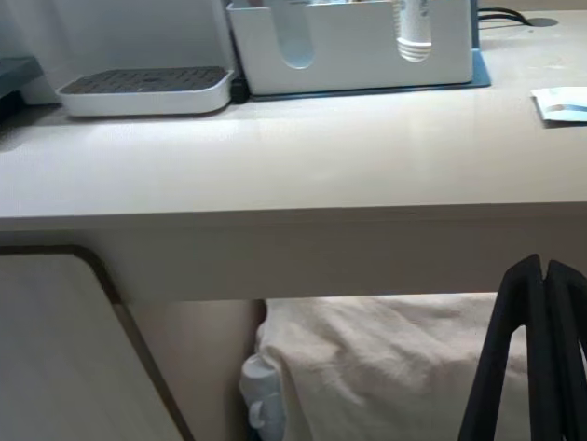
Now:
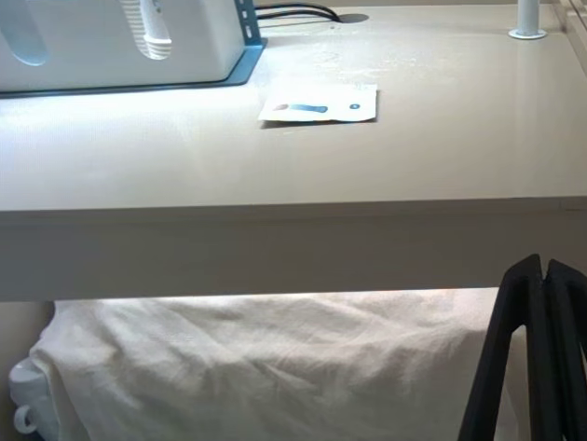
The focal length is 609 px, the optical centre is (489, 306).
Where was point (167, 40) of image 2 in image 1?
[427, 43]
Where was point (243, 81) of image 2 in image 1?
[487, 83]
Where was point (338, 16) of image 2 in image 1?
[527, 20]
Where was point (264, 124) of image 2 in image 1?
[547, 124]
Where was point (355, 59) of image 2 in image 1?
[580, 61]
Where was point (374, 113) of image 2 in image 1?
out of view
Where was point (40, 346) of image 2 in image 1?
[267, 343]
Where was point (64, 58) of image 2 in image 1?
[328, 61]
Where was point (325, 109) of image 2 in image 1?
out of view
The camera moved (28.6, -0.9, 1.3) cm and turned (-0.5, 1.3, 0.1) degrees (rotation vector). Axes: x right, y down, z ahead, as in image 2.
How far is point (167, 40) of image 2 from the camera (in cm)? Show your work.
Same point in image 1: (427, 43)
Lens distortion: small
Corrected for the turn = (427, 43) rotated by (0.5, -1.3, -0.1) degrees = (412, 36)
Shift in x = 412 - 167 = 245 px
Pixels from centre = 412 - 489 = -77 px
Depth = (focal length × move right - pixels from centre × move ahead) / shift = (609 × 28.6 - (-77) × 1.3) / 245 = (17417.4 - (-100.1)) / 245 = 17517.5 / 245 = 71.5 cm
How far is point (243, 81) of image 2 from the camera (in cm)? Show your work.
Same point in image 1: (487, 83)
Lens distortion: small
Corrected for the turn = (487, 83) rotated by (0.5, -1.3, -0.1) degrees = (473, 77)
Shift in x = 473 - 243 = 230 px
Pixels from centre = 473 - 489 = -16 px
Depth = (focal length × move right - pixels from centre × move ahead) / shift = (609 × 28.6 - (-16) × 1.3) / 230 = (17417.4 - (-20.8)) / 230 = 17438.2 / 230 = 75.8 cm
